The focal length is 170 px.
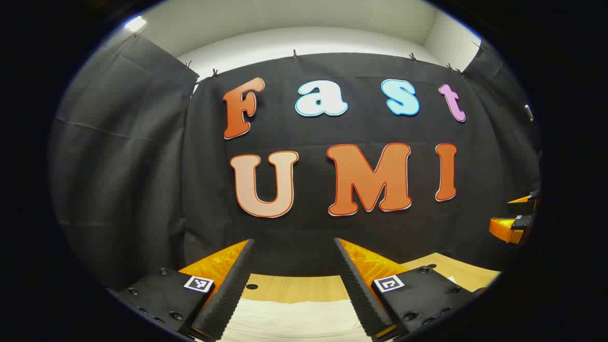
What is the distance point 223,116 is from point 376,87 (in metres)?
0.75

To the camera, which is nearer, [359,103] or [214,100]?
[359,103]

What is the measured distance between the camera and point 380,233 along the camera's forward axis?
1.925ft

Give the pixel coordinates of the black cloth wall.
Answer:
(118, 161)

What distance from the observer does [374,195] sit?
0.58 m

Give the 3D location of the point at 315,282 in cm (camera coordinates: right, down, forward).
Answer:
(6.8, 63.2, 64.9)

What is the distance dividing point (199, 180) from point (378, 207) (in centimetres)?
81.1

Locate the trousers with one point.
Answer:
(294, 322)

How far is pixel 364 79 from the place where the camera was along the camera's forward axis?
59.1 centimetres

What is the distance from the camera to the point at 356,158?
598 mm

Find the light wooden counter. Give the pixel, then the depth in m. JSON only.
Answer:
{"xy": [294, 286], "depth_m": 0.609}

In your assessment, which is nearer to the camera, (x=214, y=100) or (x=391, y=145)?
(x=391, y=145)

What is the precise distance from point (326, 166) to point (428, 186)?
1.385 feet

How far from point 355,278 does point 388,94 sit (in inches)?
28.35

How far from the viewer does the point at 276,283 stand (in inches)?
24.92

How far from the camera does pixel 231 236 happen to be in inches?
27.41

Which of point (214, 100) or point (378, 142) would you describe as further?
point (214, 100)

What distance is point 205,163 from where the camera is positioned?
0.71 meters

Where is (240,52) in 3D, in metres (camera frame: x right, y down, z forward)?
(-0.407, -0.909, 0.779)

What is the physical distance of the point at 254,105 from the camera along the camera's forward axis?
0.68 meters
